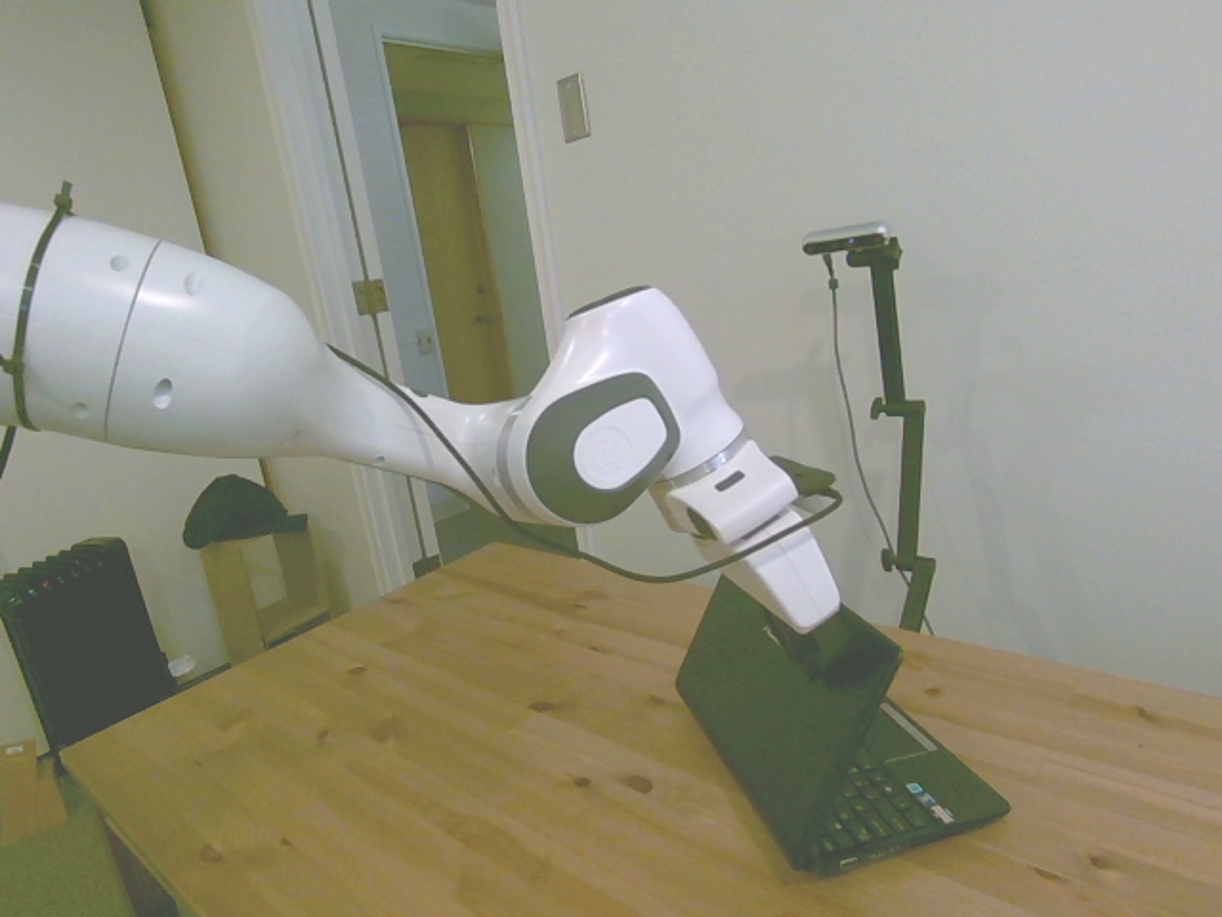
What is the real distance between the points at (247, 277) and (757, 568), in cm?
34.3
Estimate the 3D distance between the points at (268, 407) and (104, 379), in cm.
7.3
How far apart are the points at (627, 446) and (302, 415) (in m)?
0.193
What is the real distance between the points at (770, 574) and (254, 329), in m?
0.333
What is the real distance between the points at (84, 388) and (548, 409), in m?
0.237
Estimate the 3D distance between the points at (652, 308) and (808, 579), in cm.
20.7
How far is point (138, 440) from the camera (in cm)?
37.8
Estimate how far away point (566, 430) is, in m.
0.458
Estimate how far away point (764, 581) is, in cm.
48.7
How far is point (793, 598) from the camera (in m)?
0.489
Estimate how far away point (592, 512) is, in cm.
47.3
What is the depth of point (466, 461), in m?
0.554
